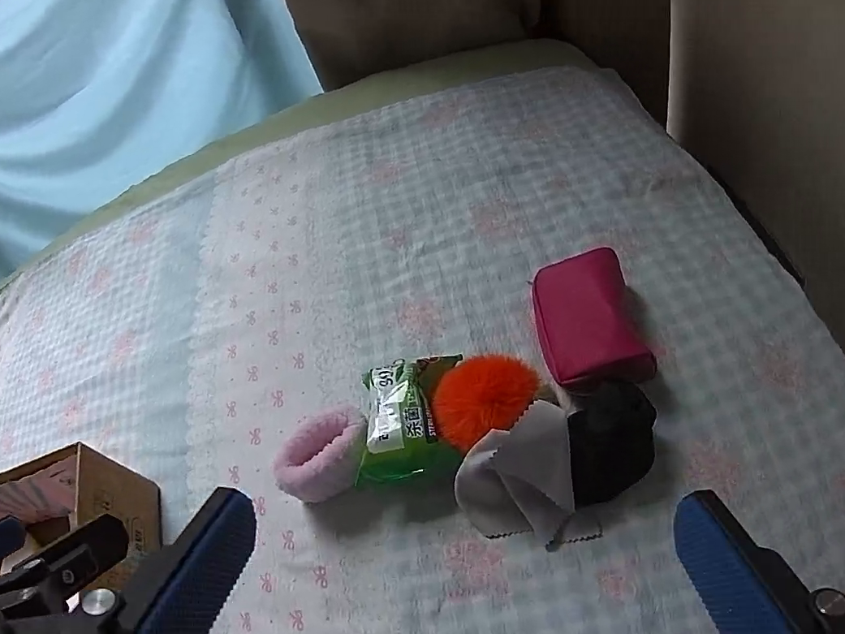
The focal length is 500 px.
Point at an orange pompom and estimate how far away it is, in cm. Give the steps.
Position in the image: (480, 397)
Edges: (438, 429), (527, 365)
Span in the image = sqrt((527 - 438)**2 + (429 - 365)**2) = 110 px
Real span ~ 6.8 cm
Distance from the camera = focal length * real span / span in the image = 500 * 6.8 / 110 = 30.9 cm
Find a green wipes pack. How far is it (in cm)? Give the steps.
Position in the image: (403, 444)
Edges: (407, 477), (412, 360)
Span in the image = sqrt((412 - 407)**2 + (477 - 360)**2) = 117 px
Real span ~ 7.8 cm
Distance from the camera = focal length * real span / span in the image = 500 * 7.8 / 117 = 33.3 cm
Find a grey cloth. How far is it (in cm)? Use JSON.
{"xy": [516, 477], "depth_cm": 28.6}
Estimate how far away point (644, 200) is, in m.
0.423
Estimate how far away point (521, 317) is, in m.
0.389
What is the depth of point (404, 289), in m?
0.430
